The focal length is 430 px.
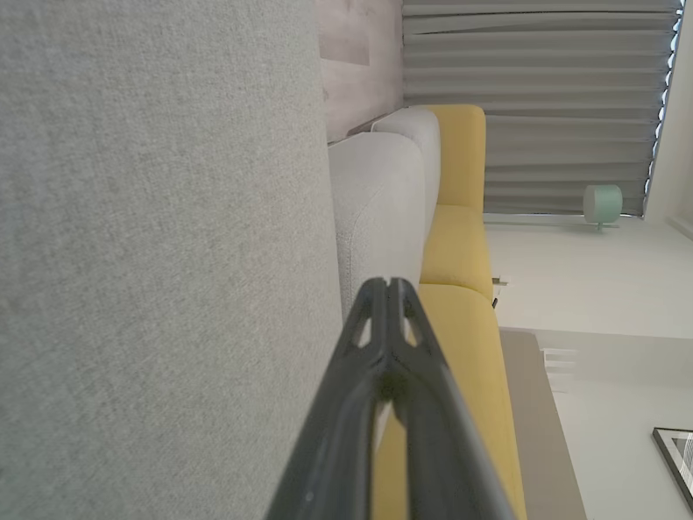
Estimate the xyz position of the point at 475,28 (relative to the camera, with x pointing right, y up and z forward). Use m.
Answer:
(0.982, 1.770, 3.154)

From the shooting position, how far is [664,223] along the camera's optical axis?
3250 mm

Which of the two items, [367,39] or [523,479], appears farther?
[367,39]

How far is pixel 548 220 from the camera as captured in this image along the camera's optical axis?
3440 mm

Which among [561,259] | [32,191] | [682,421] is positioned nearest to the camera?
[32,191]

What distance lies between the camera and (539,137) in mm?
3332

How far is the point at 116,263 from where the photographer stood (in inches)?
5.76

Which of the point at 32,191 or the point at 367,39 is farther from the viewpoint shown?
the point at 367,39

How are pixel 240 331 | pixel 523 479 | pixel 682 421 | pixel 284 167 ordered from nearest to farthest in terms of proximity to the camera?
pixel 240 331 → pixel 284 167 → pixel 523 479 → pixel 682 421

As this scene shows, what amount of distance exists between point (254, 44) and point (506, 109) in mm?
3533

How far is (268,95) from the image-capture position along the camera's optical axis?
0.822 ft

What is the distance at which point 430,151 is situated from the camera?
2037 mm

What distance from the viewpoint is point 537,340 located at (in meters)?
1.954

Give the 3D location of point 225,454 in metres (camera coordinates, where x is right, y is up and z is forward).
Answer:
(-0.058, -0.094, 0.212)

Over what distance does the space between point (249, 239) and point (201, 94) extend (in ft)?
0.239

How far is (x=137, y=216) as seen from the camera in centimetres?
15.3

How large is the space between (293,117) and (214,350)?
0.164m

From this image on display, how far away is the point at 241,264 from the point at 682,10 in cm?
396.7

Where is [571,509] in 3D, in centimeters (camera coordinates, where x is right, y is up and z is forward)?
(62.5, -69.4, 112.3)

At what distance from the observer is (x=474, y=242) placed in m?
2.177

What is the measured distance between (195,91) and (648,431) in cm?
213.9

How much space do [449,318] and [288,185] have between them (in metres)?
1.312

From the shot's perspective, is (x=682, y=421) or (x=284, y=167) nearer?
(x=284, y=167)
